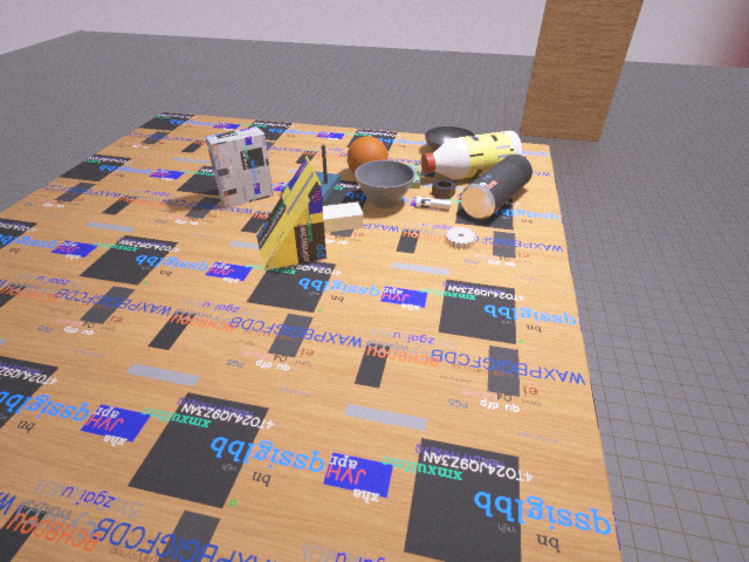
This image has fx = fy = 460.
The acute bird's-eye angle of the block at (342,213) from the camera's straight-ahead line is 76°.
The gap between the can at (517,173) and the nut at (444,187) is 30 mm.
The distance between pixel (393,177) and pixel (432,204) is 79 mm.
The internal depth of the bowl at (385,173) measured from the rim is 44 mm.
